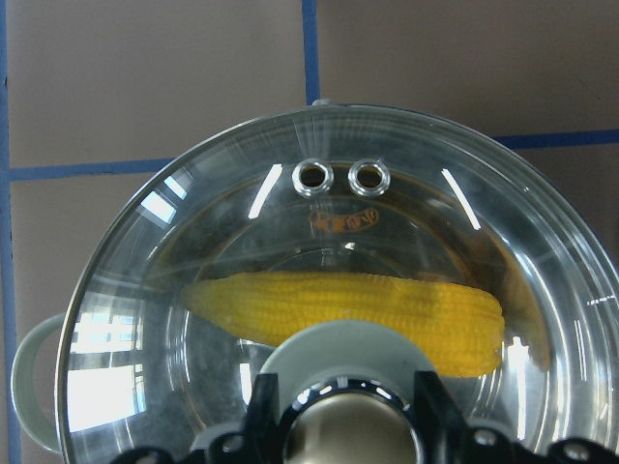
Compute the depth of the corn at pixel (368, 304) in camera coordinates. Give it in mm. 235 mm
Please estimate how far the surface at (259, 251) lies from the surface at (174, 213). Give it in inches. 2.5 in
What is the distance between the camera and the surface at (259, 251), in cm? 26.0 cm
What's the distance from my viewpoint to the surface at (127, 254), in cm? 20.4 cm
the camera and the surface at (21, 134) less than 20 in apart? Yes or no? yes
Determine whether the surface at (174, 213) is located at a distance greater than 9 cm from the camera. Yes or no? yes
